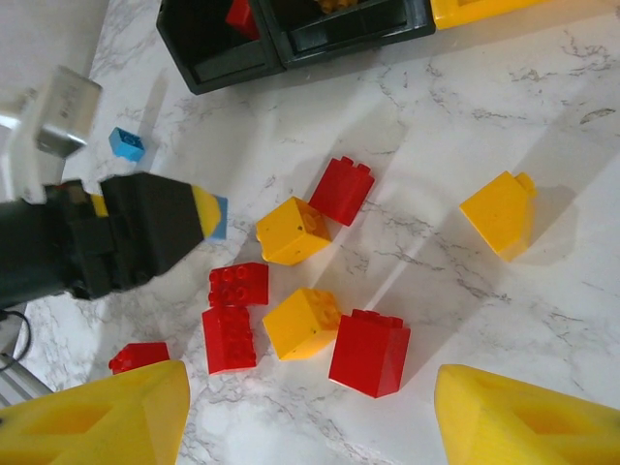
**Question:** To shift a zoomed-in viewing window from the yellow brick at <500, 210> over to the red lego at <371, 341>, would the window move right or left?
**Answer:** left

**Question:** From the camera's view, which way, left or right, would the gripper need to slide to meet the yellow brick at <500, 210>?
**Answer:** right

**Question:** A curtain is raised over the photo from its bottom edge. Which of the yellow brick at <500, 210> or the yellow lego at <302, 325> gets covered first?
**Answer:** the yellow lego

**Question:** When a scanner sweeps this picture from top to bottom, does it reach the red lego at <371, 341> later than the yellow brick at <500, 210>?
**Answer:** yes

